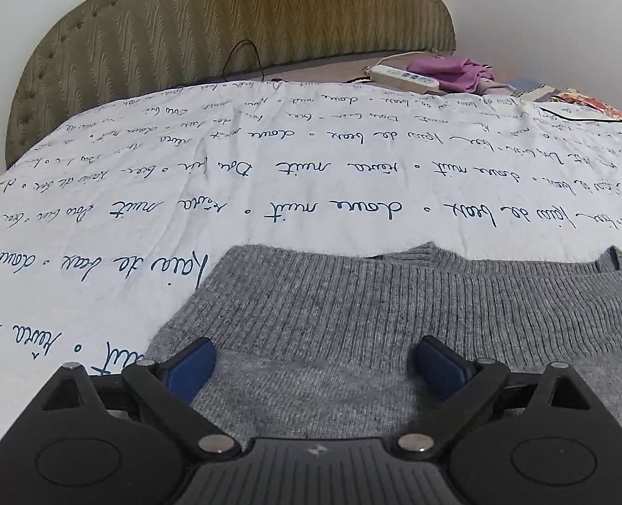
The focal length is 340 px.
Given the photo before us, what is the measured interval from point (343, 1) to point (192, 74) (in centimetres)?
61.3

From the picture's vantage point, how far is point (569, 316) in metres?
0.134

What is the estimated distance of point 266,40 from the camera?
82.5 centimetres

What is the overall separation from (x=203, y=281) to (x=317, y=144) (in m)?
0.185

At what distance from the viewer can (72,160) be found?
0.323 meters

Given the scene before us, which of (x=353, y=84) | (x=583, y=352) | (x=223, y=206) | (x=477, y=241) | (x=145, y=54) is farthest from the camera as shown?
(x=145, y=54)

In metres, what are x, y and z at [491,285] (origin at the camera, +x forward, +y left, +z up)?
(0.151, -0.090, -0.016)

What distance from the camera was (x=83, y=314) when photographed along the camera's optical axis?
15.0 centimetres

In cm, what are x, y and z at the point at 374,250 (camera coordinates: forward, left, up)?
(18.8, -3.5, 0.1)

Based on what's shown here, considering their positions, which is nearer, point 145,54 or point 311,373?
point 311,373

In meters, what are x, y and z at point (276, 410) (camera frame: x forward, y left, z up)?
(0.108, 0.012, -0.055)

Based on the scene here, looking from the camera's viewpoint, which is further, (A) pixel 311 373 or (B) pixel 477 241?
(B) pixel 477 241

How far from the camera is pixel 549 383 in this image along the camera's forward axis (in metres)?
0.071

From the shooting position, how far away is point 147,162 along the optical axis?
293 mm

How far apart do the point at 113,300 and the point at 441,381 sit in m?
0.162

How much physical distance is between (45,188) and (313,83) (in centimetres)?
38.8

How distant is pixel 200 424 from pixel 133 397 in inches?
1.07

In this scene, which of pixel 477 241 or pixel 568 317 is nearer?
pixel 568 317

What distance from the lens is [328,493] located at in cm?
4.6

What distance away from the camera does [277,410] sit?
108 millimetres

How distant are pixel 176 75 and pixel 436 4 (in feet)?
4.559

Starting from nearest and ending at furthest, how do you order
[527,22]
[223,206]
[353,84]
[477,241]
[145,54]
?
[477,241] < [223,206] < [353,84] < [145,54] < [527,22]

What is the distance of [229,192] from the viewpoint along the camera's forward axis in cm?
24.1
